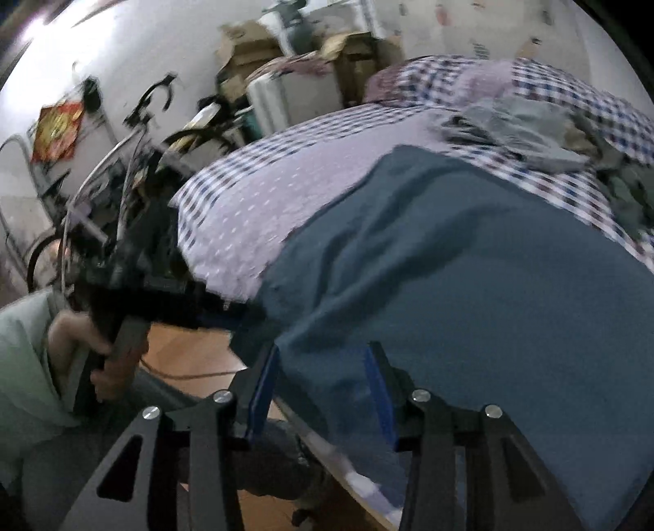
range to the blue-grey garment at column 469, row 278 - 15.7 centimeters.
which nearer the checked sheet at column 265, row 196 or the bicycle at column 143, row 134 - The checked sheet.
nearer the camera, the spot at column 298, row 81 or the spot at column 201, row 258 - The spot at column 201, row 258.
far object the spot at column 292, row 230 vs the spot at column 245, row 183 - The spot at column 245, row 183.
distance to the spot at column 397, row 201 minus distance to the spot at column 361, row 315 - 3.9 centimeters.
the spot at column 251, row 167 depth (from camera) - 47.2 centimeters.
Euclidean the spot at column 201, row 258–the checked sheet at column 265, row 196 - 14.9 centimeters.
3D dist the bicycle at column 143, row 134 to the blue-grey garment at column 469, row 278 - 139.8 centimeters.
